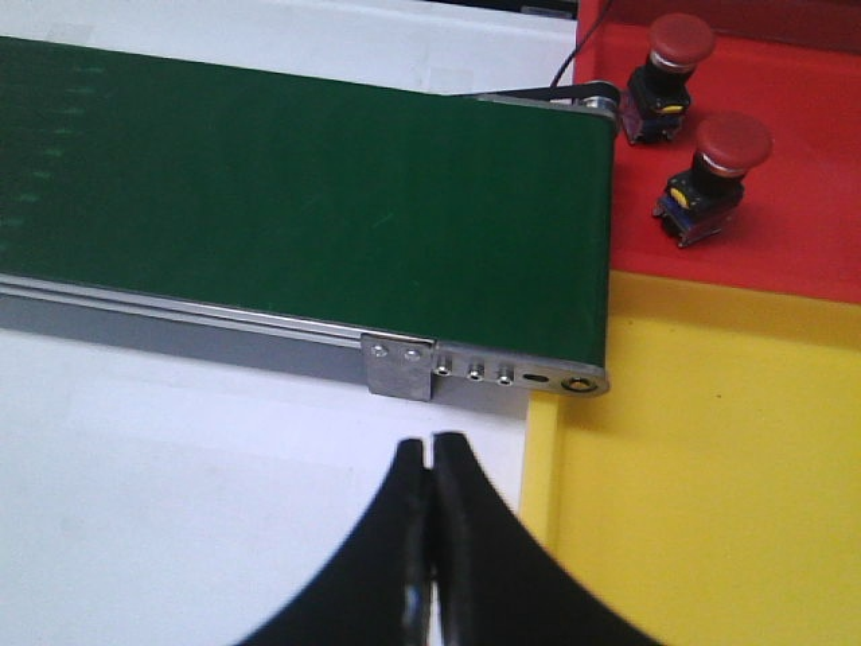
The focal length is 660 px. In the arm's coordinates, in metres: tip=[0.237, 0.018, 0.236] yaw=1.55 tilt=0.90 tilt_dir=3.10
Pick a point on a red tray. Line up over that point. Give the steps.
Red tray: at (794, 189)
Where the gripper would land: (433, 628)
Offset right in the image ≈ 0.236 m
Offset up in the image ≈ 0.254 m
Image right, in the arm's axes = (cos(yaw), sin(yaw)) = (cos(1.55), sin(1.55)) = (0.021, 1.000)
Image up, in the arm's axes = (-sin(yaw), cos(yaw)) = (-1.000, 0.021)
Move = offset right × image right + offset up × image up = 0.236 × (0.021, 1.000) + 0.254 × (-1.000, 0.021) = (-0.249, 0.241) m
New position = tip + move = (0.237, 0.018) + (-0.249, 0.241) = (-0.012, 0.259) m
Length of the move = √((-0.249)² + 0.241²) = 0.347 m
Lined up before the move (within 0.02 m)? 0.347 ≥ 0.02, so no
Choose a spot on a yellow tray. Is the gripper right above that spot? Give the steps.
Yellow tray: at (713, 471)
Where the gripper would land: (433, 628)
Offset right in the image ≈ 0.144 m
Offset up in the image ≈ 0.071 m
Image right, in the arm's axes = (cos(yaw), sin(yaw)) = (cos(1.55), sin(1.55)) = (0.021, 1.000)
Image up, in the arm's axes = (-sin(yaw), cos(yaw)) = (-1.000, 0.021)
Move = offset right × image right + offset up × image up = 0.144 × (0.021, 1.000) + 0.071 × (-1.000, 0.021) = (-0.068, 0.145) m
New position = tip + move = (0.237, 0.018) + (-0.068, 0.145) = (0.169, 0.163) m
Length of the move = √((-0.068)² + 0.145²) = 0.160 m
Lined up (within 0.02 m)? 0.160 ≥ 0.02, so no
